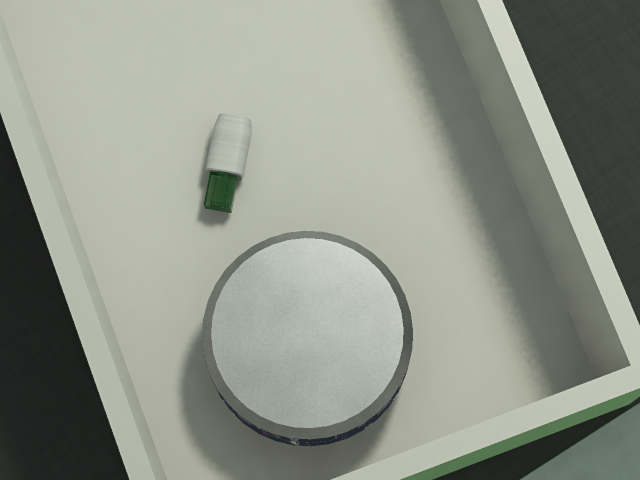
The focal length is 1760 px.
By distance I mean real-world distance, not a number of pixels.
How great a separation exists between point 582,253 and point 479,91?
113mm

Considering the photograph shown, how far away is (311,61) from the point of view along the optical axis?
0.76 m

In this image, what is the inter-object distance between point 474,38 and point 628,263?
0.12 m

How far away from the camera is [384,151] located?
754 millimetres

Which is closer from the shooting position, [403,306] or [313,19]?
[403,306]

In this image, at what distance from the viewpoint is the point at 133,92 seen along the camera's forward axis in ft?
2.50

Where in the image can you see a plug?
(226,160)

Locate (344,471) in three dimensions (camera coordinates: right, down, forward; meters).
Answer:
(0.010, 0.096, 0.725)

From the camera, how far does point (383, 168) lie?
2.469 ft

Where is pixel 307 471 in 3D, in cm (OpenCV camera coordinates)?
(-0.5, 9.6, 72.5)

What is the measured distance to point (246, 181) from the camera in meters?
0.75

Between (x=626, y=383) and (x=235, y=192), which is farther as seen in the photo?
(x=235, y=192)

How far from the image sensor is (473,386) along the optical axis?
732 mm

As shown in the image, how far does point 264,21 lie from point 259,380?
0.17m

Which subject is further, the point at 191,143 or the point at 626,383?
the point at 191,143

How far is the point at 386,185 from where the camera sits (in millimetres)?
751

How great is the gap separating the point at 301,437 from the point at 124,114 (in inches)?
6.52

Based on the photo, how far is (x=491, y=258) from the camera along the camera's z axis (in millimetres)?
744
